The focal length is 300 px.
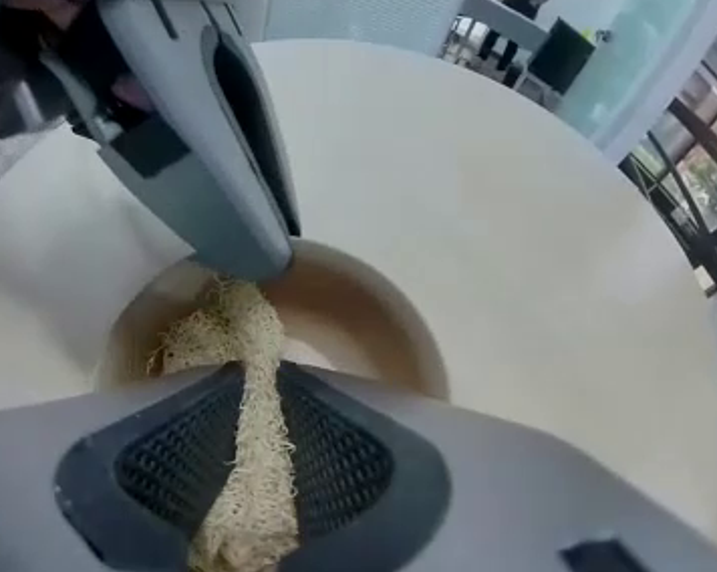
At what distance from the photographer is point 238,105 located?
10.5 cm

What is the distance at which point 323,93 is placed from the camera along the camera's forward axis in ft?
0.933

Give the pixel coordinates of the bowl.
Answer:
[369,299]

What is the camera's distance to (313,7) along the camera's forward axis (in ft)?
3.808

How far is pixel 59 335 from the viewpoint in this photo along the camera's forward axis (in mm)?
114

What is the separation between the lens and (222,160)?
0.072 meters

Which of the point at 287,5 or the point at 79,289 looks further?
the point at 287,5

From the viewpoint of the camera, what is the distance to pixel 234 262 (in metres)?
0.096

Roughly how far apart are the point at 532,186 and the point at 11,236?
1.564 feet

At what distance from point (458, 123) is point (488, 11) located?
2544 millimetres

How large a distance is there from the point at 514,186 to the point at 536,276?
0.368 feet

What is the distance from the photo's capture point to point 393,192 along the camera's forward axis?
24.1 cm

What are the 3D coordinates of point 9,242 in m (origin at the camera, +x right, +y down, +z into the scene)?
(-0.214, -0.013, 0.109)

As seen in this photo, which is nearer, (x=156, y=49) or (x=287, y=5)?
(x=156, y=49)

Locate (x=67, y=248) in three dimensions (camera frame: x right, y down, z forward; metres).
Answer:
(-0.172, -0.013, 0.129)

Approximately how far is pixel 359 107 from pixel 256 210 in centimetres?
26.4

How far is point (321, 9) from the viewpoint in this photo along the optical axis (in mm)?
1161

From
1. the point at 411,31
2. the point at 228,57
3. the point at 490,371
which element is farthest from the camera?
the point at 411,31
